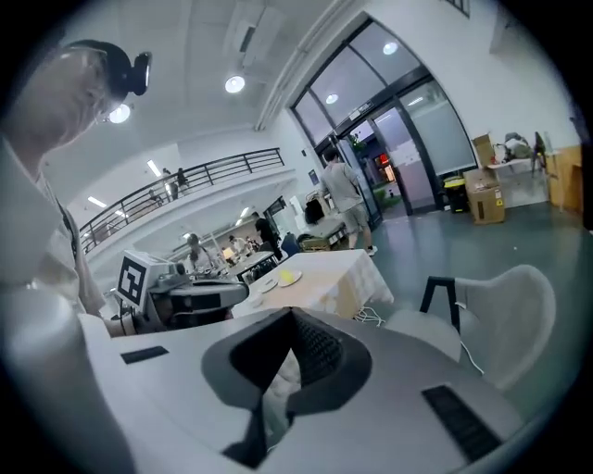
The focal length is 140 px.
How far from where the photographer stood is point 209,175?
3506 mm

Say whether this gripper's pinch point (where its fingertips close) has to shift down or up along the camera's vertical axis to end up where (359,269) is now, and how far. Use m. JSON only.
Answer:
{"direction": "down", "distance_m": 0.094}

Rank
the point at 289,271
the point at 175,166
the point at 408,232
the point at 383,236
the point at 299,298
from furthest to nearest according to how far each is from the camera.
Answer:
the point at 175,166 > the point at 383,236 > the point at 408,232 > the point at 289,271 > the point at 299,298

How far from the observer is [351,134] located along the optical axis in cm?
312.1

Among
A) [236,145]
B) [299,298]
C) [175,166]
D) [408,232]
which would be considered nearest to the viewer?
[299,298]

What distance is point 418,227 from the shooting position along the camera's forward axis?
2043 mm

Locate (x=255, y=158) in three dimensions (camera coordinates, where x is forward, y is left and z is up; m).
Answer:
(4.243, 1.270, 2.737)

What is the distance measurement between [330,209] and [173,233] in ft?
16.418

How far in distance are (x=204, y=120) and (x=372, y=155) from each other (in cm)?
553.0

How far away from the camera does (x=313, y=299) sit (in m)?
0.515

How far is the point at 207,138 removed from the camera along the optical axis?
3644 mm

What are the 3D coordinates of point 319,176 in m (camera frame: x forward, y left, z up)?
(3.941, -0.783, 1.908)

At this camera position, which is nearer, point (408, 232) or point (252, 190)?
point (408, 232)

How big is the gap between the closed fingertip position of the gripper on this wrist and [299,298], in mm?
503

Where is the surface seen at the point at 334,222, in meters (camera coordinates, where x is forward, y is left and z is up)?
(3.474, -1.069, 0.442)

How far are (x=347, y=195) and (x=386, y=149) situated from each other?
75.42 inches

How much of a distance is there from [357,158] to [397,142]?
109.4cm

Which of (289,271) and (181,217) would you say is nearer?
(289,271)

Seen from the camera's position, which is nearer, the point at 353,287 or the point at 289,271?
the point at 353,287

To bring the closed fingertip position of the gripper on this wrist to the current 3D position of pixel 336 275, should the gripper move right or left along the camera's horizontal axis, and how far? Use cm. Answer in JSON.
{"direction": "right", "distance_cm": 20.3}

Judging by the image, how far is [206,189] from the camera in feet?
9.696

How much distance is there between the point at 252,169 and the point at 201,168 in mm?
1571

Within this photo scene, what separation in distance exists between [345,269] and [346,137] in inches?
152.44

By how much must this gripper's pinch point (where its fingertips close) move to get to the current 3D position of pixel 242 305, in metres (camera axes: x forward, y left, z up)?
(0.640, 0.288, -0.326)

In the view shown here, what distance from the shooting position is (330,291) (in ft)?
1.741

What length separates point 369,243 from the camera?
210.2cm

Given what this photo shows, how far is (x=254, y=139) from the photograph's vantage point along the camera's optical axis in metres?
4.405
